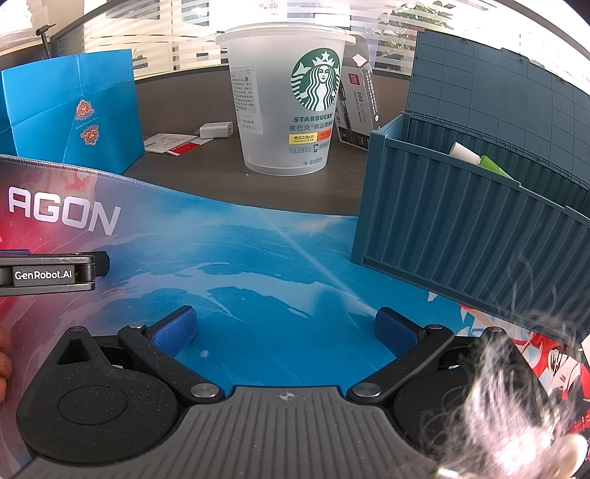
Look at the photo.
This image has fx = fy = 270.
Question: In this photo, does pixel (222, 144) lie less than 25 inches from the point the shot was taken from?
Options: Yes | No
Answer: Yes

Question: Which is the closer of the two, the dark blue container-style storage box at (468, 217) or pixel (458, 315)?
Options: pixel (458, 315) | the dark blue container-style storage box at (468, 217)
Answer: the dark blue container-style storage box at (468, 217)

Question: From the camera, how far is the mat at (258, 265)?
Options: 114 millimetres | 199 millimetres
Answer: 199 millimetres

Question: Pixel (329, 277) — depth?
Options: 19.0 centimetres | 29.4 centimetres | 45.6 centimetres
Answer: 19.0 centimetres

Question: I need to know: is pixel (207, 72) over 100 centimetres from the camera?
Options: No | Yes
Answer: No

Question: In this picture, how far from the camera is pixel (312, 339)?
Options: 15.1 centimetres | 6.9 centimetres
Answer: 15.1 centimetres

